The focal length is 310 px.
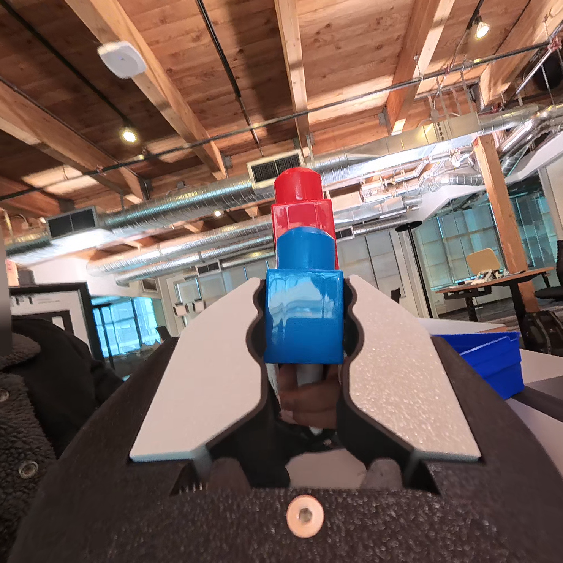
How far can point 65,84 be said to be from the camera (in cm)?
304.6

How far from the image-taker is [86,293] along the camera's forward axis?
85.2 centimetres

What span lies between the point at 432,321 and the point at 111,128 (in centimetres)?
391.4

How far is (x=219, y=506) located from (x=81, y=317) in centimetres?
92.9

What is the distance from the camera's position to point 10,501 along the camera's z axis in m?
0.276

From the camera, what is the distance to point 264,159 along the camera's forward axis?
150.11 inches

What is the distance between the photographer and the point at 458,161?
426.5cm

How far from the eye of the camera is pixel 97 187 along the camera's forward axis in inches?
180.89

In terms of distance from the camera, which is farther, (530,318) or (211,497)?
(530,318)

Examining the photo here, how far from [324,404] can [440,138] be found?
4.384 m

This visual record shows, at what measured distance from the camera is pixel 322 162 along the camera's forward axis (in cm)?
383.6

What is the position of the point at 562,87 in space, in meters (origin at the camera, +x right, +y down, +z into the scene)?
(3.584, -2.438, 3.788)

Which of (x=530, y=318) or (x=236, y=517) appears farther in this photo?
(x=530, y=318)

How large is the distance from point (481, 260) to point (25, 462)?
3.642 meters

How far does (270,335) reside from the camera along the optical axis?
0.118 metres

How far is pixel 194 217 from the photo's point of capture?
4304 millimetres

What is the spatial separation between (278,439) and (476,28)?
14.758 feet

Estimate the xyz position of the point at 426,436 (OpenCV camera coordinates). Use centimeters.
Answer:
(3.1, 3.3, 6.1)

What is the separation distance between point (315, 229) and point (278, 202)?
42 mm

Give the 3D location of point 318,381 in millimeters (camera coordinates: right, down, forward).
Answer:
(29, 76, 222)

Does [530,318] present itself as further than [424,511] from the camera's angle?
Yes
